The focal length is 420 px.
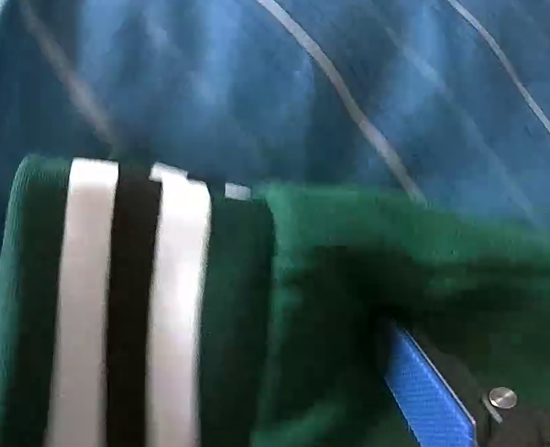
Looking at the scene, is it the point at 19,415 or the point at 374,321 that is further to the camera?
the point at 374,321

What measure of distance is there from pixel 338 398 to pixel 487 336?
5.4 centimetres

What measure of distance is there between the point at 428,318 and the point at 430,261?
0.020m

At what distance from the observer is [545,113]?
0.455 ft

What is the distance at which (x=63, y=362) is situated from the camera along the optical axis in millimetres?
69

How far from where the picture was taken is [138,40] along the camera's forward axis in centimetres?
10.7

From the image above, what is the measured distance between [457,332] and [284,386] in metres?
0.057

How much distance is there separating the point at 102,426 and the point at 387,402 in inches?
2.97

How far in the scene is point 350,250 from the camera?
9.8 cm

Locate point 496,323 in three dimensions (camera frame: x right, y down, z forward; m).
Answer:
(0.072, 0.033, 0.118)

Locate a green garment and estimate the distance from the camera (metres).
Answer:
(316, 370), 0.099 metres

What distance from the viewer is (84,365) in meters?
0.070

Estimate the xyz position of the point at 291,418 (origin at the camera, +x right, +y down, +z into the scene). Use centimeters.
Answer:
(0.6, 4.8, 9.6)

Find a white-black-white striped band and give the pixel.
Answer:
[124, 301]

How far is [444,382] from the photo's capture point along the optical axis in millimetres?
81

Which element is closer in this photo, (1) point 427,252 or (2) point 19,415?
(2) point 19,415

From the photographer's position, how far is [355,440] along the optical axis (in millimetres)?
100

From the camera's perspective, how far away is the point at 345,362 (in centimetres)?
10.4
